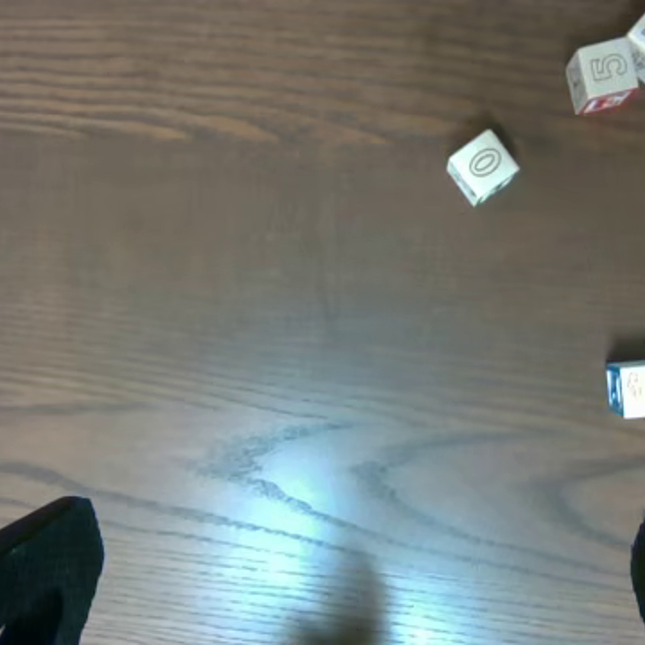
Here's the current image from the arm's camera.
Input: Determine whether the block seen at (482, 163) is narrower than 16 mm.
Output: No.
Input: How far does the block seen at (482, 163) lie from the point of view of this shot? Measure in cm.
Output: Depth: 34 cm.
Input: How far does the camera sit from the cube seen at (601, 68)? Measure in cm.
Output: Depth: 33 cm.
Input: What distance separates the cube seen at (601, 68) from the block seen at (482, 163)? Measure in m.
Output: About 0.09 m, straight-line.
